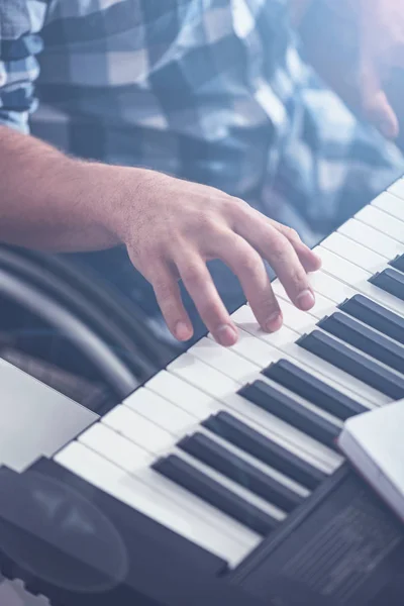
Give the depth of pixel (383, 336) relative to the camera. ~86.8 cm
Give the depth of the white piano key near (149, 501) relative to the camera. ~74.1 cm
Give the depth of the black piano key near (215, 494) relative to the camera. ~74.7 cm
